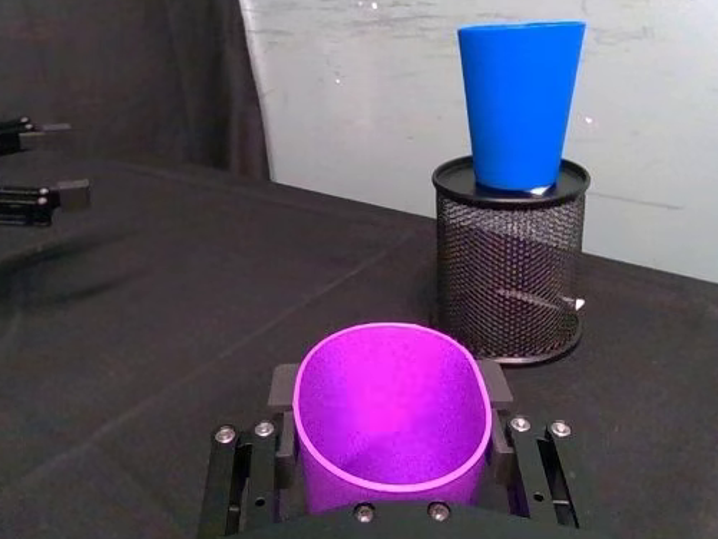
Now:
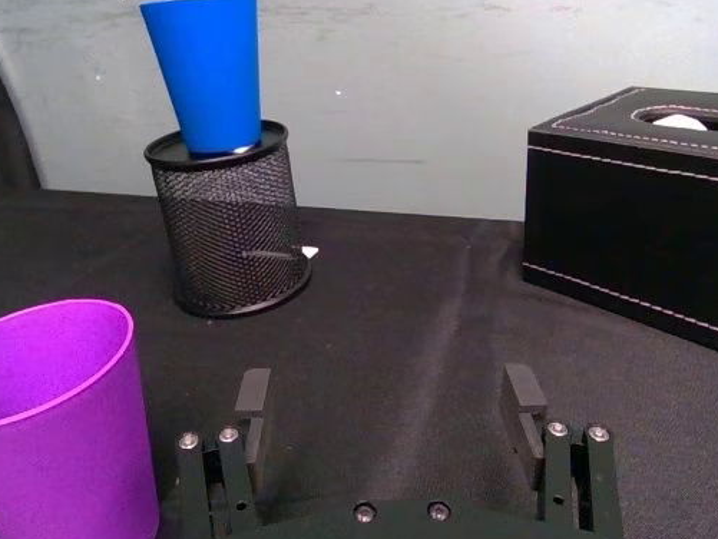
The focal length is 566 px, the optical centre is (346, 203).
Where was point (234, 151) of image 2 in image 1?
[530, 192]
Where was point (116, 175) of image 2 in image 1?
[339, 175]
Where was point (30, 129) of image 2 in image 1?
[269, 122]
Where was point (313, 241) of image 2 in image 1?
[580, 293]
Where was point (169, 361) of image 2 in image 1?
hidden
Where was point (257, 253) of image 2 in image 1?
[533, 301]
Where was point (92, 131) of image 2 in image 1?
[323, 130]
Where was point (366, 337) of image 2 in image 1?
[660, 427]
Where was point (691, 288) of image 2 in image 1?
out of view
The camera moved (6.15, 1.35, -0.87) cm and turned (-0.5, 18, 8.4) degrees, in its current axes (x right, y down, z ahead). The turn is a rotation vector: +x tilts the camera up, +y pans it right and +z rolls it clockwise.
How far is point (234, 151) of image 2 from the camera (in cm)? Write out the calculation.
Same point in image 1: (530, 192)
Lens distortion: small
Corrected for the turn = (530, 192) rotated by (0.5, -18, -8.4) degrees = (343, 175)
Disparity in x = 343 − 234 = 109 px
Pixels from centre = 343 − 346 = -3 px
Depth = (focal length × move right − pixels from centre × move ahead) / disparity = (566 × 6.15 − (-3) × (-0.87)) / 109 = (3480.9 − 2.61) / 109 = 3478.29 / 109 = 31.9 cm
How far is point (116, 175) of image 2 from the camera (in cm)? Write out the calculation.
Same point in image 1: (339, 175)
Lens distortion: small
Corrected for the turn = (339, 175) rotated by (0.5, -18, -8.4) degrees = (150, 183)
Disparity in x = 150 − 116 = 34 px
Pixels from centre = 150 − 346 = -196 px
Depth = (focal length × move right − pixels from centre × move ahead) / disparity = (566 × 6.15 − (-196) × (-0.87)) / 34 = (3480.9 − 170.52) / 34 = 3310.38 / 34 = 97.4 cm
